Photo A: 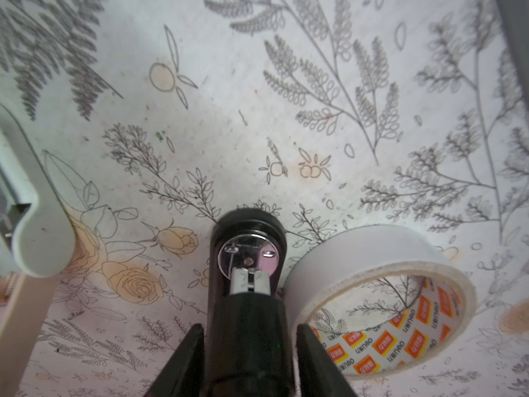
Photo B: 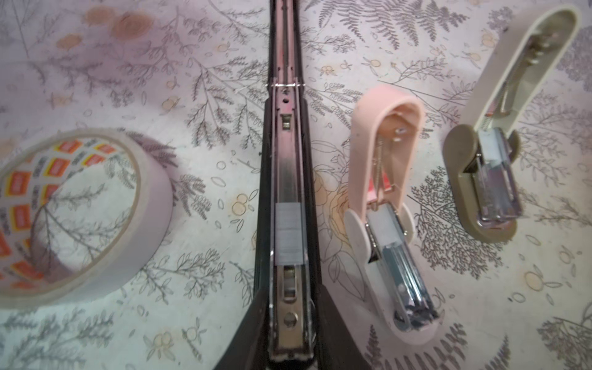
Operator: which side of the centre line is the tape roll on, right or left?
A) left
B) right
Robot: A)
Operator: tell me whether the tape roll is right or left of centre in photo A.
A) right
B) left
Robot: A)
